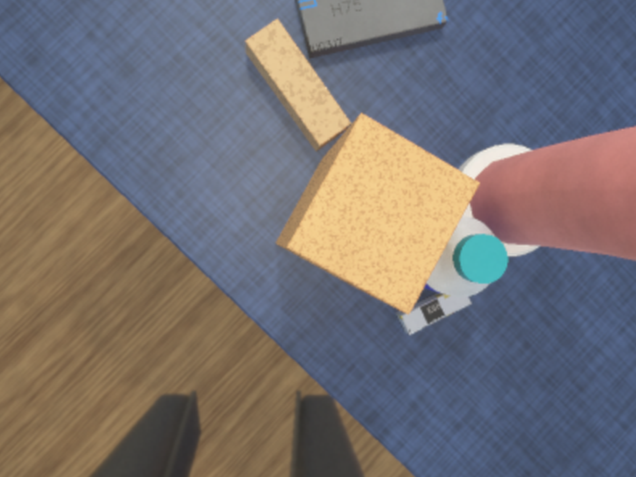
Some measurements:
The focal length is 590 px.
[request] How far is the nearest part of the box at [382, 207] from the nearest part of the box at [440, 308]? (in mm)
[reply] 42mm
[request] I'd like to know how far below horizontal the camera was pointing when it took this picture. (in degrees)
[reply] 84°
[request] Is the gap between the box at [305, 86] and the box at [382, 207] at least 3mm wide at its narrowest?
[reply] Yes
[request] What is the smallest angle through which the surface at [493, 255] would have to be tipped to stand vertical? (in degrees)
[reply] 90°
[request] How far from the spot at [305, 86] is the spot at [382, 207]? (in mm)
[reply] 178mm
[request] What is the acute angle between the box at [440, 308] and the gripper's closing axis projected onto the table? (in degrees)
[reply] 26°
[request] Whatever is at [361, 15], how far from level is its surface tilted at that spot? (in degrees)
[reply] 0°
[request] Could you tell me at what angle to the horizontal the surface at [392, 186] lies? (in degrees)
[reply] 0°
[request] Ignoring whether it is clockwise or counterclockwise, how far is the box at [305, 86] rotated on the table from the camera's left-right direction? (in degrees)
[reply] 54°
